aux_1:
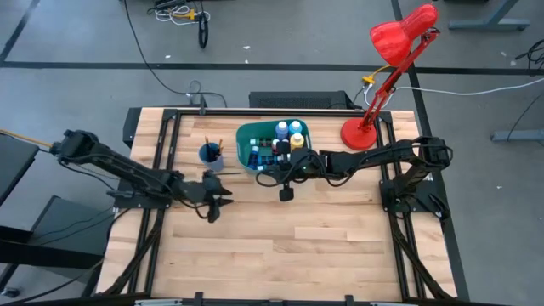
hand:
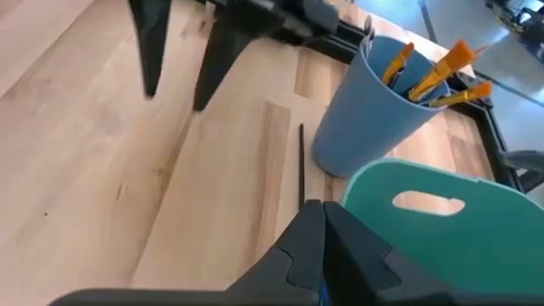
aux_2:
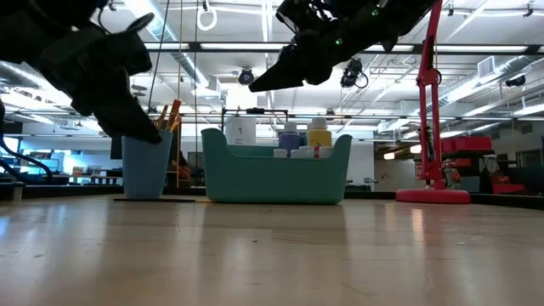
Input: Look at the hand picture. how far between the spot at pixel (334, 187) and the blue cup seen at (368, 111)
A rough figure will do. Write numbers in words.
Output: Ninety-four millimetres
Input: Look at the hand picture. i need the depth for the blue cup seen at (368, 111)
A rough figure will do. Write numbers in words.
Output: Two hundred eighty-nine millimetres
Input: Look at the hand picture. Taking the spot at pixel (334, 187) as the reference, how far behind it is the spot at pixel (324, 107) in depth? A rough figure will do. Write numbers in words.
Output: Seventy millimetres
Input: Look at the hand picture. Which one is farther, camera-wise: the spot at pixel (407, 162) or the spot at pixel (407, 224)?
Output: The spot at pixel (407, 224)
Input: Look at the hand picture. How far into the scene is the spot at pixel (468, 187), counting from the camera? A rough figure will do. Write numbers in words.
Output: Two hundred forty-one millimetres
